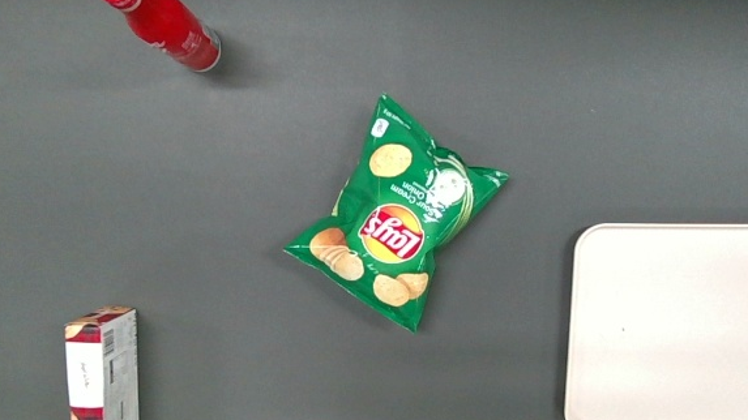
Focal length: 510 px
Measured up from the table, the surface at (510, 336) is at 0.0 cm.
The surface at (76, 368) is 7.9 cm above the table.
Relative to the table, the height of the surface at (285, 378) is 0.0 cm.
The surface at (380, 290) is 6.4 cm above the table.
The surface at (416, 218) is 7.6 cm above the table.
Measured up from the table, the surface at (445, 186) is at 6.8 cm.
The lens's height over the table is 59.9 cm.
